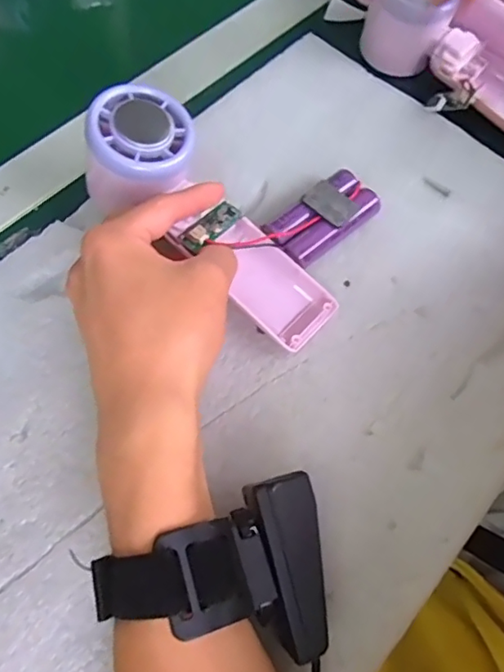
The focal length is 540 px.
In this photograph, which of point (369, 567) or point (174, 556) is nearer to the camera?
point (174, 556)

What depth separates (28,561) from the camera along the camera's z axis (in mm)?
244

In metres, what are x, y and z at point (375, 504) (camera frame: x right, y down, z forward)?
(0.060, 0.082, 0.263)

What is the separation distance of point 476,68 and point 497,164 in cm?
7.6

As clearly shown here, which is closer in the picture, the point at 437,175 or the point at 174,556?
the point at 174,556

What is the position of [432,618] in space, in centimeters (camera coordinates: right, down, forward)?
(13.1, 20.6, 39.3)

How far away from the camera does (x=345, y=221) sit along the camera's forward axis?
0.307 meters

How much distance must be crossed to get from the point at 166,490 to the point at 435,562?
0.141 m

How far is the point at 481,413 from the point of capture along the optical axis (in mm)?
284

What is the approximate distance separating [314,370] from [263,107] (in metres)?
0.187

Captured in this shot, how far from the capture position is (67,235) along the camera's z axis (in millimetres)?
317

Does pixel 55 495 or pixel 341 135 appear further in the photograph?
pixel 341 135

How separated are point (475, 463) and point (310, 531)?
0.098 m

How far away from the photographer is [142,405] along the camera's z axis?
0.206 m

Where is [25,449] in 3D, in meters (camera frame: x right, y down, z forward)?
(-0.112, 0.056, 0.266)

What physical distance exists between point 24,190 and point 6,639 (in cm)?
24.8

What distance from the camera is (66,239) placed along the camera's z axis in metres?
0.316

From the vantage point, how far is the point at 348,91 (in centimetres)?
37.6

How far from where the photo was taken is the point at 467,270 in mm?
318

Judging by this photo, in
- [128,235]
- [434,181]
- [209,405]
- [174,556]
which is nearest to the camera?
[174,556]

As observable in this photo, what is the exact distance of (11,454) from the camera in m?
0.264

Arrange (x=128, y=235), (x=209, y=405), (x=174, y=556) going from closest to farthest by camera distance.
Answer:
(x=174, y=556)
(x=128, y=235)
(x=209, y=405)

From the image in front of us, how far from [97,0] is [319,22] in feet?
0.594
